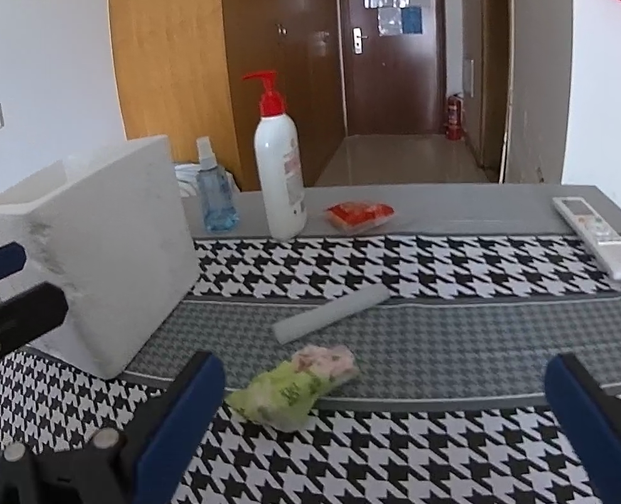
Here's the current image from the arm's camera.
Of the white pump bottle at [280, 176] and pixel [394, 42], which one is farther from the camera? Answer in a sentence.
Comparing the white pump bottle at [280, 176] and pixel [394, 42], the more distant object is pixel [394, 42].
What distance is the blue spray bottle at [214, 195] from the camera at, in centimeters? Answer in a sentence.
In camera coordinates, the blue spray bottle at [214, 195] has a depth of 49.7cm.
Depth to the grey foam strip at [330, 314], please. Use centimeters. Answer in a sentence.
The distance between the lens and the grey foam strip at [330, 314] is 32.3cm.
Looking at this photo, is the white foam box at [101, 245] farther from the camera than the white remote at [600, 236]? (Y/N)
N
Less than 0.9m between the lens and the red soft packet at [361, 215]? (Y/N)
Y
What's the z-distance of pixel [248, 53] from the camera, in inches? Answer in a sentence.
Pixel [248, 53] sits 60.2in from the camera.
